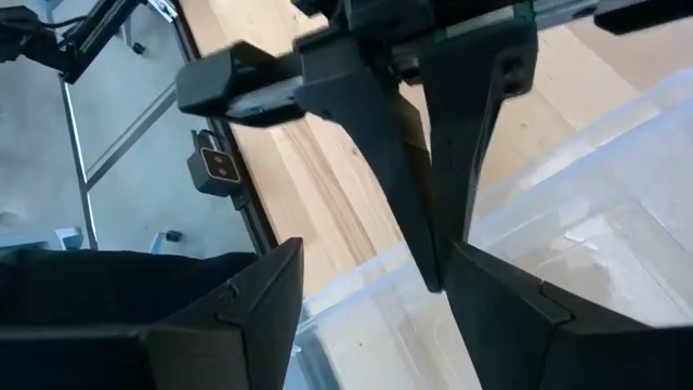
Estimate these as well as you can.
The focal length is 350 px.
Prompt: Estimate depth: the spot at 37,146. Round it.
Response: 8 ft

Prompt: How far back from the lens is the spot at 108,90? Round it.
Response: 7 ft

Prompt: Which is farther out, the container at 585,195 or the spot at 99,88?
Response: The spot at 99,88

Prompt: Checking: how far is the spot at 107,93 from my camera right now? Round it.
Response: 7 ft

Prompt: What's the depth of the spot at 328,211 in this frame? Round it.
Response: 1 ft

